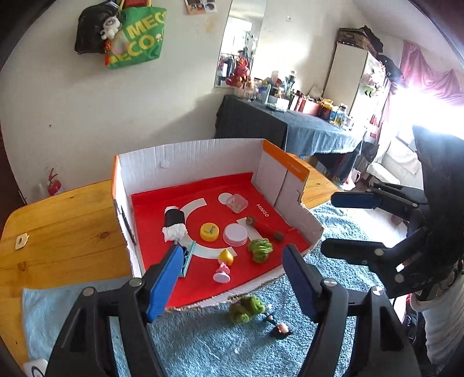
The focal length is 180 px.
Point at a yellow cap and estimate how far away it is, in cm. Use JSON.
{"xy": [209, 231], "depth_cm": 27.5}
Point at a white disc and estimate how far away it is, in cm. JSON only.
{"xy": [235, 234], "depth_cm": 28.2}
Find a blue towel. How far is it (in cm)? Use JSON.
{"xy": [203, 342], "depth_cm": 16.3}
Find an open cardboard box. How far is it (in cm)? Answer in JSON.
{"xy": [203, 157], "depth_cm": 31.7}
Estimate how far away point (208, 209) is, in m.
0.332
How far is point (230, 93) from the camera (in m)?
1.269
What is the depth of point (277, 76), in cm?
127.1
